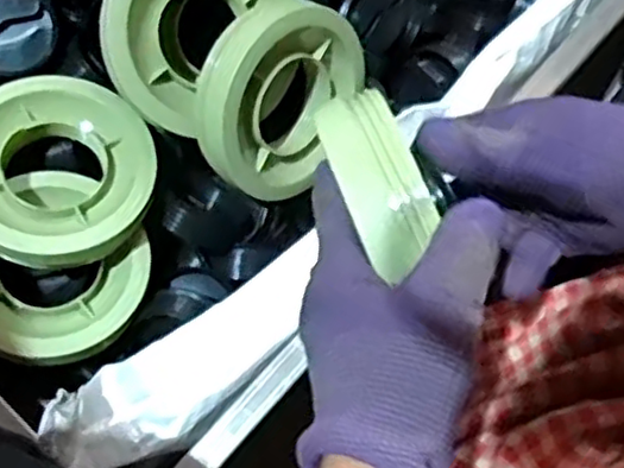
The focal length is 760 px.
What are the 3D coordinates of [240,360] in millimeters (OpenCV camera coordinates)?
(-46, 83, 497)

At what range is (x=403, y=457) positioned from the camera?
25.7cm

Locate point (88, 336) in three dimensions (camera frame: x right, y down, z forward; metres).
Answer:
(-0.146, 0.067, 0.493)

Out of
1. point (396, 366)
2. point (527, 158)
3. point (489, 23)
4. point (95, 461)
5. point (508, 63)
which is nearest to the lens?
point (396, 366)

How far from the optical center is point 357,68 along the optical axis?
543 millimetres

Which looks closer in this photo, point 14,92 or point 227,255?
point 14,92

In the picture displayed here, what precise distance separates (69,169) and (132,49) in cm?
10.9

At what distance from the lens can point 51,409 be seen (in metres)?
0.439

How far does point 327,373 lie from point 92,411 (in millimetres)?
247

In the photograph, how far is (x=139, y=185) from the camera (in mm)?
520

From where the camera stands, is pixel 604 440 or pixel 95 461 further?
pixel 95 461

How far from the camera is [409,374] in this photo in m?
0.271

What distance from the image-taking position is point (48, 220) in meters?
0.494

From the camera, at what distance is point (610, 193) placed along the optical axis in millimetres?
330

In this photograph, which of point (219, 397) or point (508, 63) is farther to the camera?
point (508, 63)

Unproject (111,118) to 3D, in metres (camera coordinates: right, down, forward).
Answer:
(-0.141, -0.081, 0.530)

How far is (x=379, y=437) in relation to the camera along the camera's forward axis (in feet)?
0.854

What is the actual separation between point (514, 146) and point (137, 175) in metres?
0.278

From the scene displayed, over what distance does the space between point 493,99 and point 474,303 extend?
0.308 m

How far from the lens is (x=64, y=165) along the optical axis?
55.0cm

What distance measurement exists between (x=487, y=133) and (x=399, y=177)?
56mm

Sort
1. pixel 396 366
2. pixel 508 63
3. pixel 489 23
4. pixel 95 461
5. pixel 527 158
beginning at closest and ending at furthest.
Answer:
pixel 396 366, pixel 527 158, pixel 95 461, pixel 508 63, pixel 489 23

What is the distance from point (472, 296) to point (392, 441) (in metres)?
0.063
